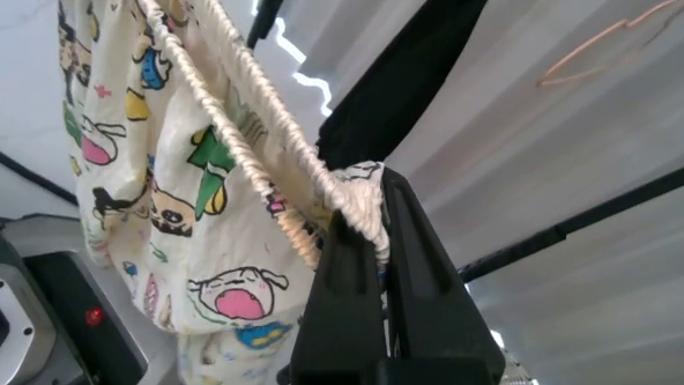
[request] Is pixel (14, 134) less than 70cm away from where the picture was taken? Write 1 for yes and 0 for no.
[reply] 0
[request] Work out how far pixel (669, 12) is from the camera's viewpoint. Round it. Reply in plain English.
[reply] Pixel (669, 12) sits 79cm from the camera.
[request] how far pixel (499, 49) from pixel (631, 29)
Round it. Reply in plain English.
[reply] From pixel (499, 49) to pixel (631, 29) it is 30cm.
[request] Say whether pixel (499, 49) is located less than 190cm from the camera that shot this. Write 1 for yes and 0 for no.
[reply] 1
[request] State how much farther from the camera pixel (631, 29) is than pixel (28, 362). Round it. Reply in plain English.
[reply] The front-to-back separation from pixel (28, 362) back to pixel (631, 29) is 46cm.
